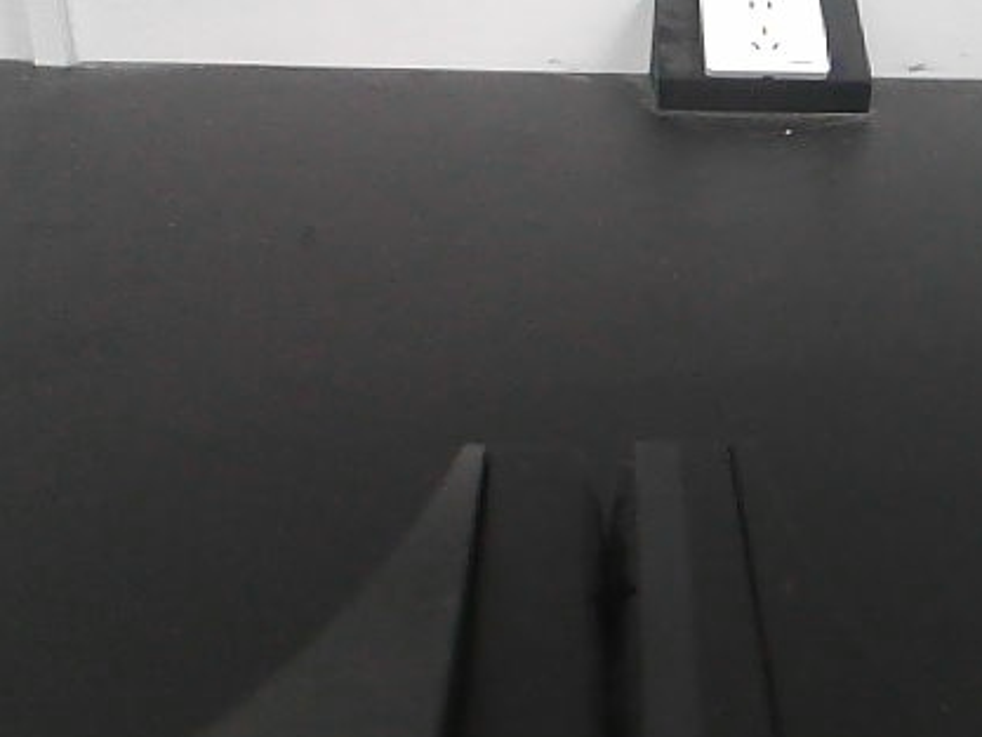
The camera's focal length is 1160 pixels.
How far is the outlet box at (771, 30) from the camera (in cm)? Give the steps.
Physical span ≈ 8.4 cm
Endpoints: (702, 30), (823, 30)
Span in pixels = 823 - 702 = 121 px
Depth = focal length * physical span / span in pixels = 1160 * 8.4 / 121 = 80.5 cm
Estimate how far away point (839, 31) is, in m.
0.810
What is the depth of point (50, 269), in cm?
55.1
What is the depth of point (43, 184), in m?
0.642
